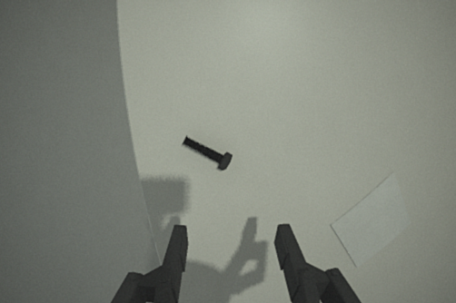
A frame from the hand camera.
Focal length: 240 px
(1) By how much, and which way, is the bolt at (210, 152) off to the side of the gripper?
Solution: Left by 1.5 cm
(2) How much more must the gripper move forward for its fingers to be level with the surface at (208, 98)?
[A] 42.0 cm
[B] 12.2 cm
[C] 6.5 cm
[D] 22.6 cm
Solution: C
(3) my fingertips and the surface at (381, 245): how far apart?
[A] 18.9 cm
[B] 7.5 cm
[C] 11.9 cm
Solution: A
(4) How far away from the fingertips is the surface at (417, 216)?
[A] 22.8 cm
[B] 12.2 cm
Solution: A
